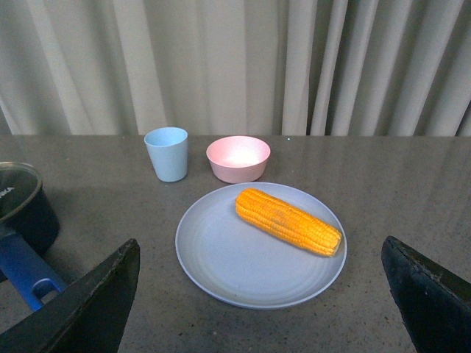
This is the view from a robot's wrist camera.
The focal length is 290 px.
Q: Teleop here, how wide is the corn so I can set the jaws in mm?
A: 48 millimeters
